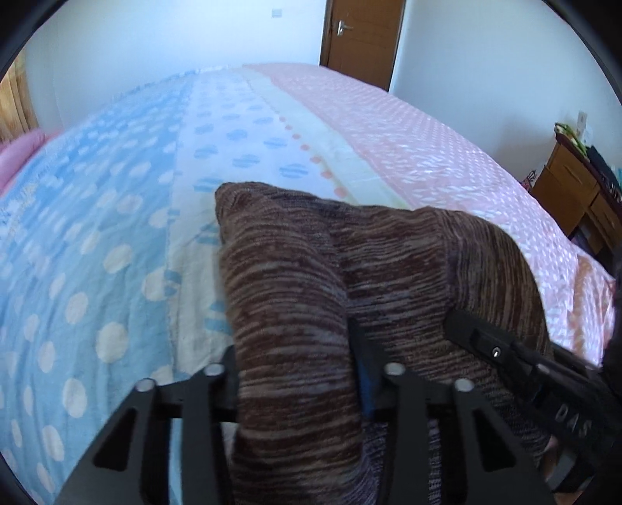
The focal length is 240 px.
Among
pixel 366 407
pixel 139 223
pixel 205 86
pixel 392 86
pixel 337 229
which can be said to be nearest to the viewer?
pixel 366 407

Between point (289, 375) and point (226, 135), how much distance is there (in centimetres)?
30.6

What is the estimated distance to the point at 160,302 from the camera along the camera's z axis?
130 millimetres

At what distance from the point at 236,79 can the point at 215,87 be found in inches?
5.24

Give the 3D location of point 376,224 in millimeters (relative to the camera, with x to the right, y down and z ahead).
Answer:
(43, -24, 135)

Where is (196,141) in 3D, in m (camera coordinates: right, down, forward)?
(-0.143, -0.163, 0.261)

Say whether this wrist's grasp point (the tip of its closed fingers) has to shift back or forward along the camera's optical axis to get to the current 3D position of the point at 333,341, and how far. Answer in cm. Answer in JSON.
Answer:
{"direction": "back", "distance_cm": 4.9}

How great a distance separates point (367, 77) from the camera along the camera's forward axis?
1832mm

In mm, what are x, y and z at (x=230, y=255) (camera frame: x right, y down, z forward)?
(-31, -4, 98)

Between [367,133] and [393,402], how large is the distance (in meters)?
0.351

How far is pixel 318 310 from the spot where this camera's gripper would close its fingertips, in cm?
4.9

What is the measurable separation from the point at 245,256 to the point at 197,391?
0.179 ft

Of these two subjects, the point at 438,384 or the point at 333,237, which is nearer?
the point at 438,384

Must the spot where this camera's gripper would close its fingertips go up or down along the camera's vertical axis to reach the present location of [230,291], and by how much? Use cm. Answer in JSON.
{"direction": "up", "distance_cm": 2.4}

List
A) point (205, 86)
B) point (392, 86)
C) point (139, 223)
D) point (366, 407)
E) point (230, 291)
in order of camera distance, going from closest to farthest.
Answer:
point (366, 407)
point (230, 291)
point (139, 223)
point (205, 86)
point (392, 86)

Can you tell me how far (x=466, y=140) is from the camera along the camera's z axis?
1.324 feet

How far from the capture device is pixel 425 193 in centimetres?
22.0

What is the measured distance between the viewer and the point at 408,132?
335mm

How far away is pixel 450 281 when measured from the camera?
11.0cm

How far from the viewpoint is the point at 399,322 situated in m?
0.114

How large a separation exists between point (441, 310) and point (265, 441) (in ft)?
0.340

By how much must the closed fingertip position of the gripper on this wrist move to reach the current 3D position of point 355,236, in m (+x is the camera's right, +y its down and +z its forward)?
(0.029, -0.050, 0.001)

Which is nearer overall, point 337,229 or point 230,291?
point 230,291

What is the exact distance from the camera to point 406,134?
0.325 meters

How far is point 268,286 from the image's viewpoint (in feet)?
0.282

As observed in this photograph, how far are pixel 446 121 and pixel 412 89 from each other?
56.4 cm

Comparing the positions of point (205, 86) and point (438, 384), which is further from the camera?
point (205, 86)
